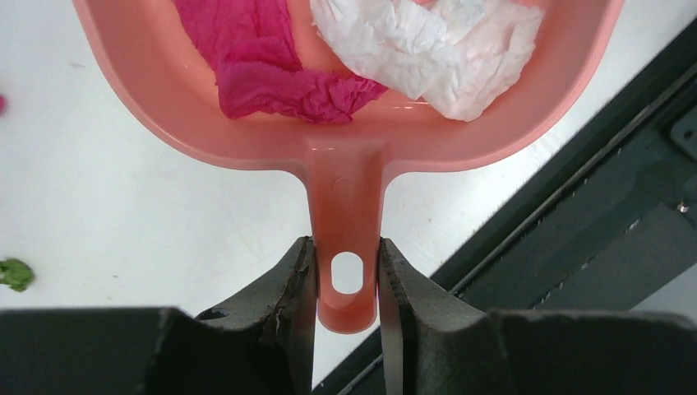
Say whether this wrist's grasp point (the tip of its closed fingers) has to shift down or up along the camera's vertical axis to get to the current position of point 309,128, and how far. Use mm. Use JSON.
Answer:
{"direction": "up", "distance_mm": 44}

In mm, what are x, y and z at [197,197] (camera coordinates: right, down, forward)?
(-170, -4, 375)

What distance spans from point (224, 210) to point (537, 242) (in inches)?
12.40

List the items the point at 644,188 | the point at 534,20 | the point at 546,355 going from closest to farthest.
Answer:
1. the point at 546,355
2. the point at 534,20
3. the point at 644,188

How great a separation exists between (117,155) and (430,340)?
0.42 m

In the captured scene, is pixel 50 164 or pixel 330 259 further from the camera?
pixel 50 164

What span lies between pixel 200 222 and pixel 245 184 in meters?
0.07

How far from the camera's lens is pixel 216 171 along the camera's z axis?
362mm

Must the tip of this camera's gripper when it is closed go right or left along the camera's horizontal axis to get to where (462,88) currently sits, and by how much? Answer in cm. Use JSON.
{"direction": "right", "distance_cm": 3.6}

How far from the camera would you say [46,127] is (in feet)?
1.22

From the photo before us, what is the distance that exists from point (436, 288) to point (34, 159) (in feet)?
1.58

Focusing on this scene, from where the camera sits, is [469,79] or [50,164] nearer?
[469,79]

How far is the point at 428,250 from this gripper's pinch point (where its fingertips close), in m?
0.22

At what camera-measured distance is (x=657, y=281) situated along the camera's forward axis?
1.106 ft

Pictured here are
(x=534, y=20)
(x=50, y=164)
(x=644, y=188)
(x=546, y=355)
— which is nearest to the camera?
(x=546, y=355)

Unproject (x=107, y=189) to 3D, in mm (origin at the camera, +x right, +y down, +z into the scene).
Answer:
(-276, -13, 386)

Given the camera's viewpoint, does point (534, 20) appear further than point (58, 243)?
No

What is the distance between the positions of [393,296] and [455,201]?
266 mm

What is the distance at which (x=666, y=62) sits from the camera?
0.939ft

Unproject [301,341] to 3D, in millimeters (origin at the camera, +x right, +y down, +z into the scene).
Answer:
(-15, 35, 90)

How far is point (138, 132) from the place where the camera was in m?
0.36

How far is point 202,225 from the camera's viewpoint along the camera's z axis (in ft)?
1.26

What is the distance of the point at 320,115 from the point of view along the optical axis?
0.12 m

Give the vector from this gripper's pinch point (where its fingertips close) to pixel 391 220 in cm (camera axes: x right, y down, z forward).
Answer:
(3.3, 0.0, 20.3)

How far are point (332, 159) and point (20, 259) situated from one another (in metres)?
0.52

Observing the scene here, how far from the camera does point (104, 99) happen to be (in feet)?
1.16

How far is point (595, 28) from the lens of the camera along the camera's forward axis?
10.1cm
